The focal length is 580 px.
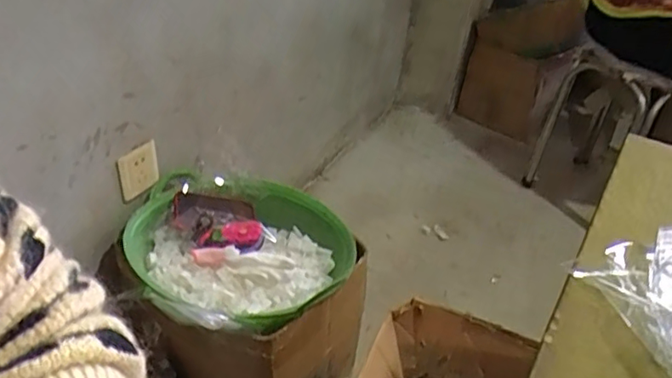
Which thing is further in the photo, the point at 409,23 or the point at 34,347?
the point at 409,23

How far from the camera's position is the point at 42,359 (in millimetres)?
270

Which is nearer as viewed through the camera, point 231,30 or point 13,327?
point 13,327

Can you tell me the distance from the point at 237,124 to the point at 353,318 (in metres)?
0.608

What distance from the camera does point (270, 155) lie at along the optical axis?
156.4 centimetres

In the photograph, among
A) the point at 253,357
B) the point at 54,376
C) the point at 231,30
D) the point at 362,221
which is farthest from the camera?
the point at 362,221

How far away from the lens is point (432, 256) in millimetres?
1537

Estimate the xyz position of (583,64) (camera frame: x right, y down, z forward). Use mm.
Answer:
(683, -343, 1585)

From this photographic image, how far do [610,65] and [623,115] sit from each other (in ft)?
1.415

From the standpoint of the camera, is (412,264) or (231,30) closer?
(231,30)

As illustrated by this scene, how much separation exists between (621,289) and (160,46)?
33.60 inches

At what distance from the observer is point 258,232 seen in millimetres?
1052

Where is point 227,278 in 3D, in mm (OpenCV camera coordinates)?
(-182, 150, 963)

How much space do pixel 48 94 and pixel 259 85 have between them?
23.56 inches

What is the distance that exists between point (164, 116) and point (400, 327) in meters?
0.557

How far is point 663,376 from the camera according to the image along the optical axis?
0.365m

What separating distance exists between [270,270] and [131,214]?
27.8cm

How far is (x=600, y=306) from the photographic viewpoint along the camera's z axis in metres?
0.411

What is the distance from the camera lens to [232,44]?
1285 mm

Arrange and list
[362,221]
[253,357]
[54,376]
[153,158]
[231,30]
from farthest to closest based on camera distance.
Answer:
[362,221] > [231,30] > [153,158] > [253,357] > [54,376]

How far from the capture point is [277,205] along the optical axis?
116.1cm

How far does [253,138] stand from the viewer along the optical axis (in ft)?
4.893

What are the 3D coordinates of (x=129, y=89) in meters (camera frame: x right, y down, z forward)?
(-0.344, -0.165, 0.959)
